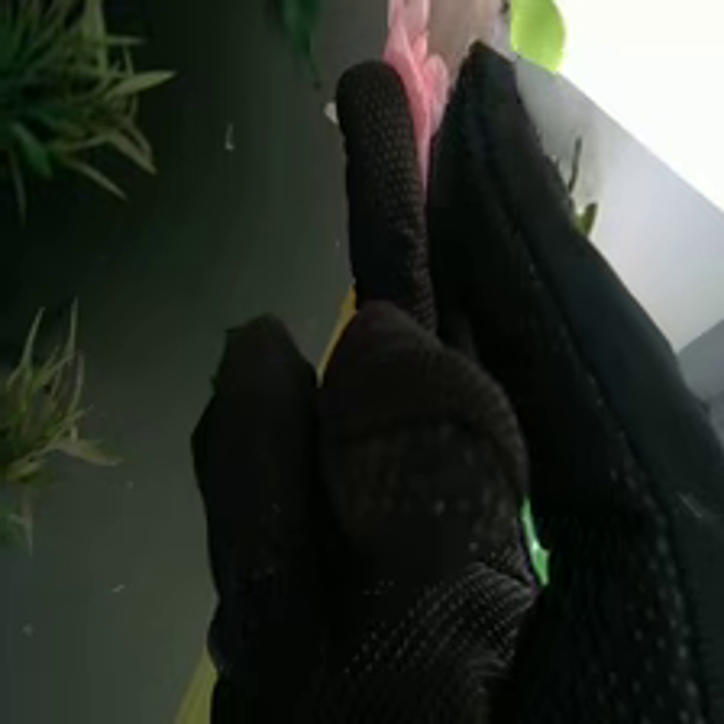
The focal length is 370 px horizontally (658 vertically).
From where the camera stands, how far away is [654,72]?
2.47 meters

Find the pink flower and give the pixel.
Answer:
(418, 69)

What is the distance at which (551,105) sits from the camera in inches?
104.53

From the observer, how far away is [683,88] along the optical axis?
2.46 meters

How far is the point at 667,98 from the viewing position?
249.8 centimetres

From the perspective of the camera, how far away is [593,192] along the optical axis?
273.5 cm
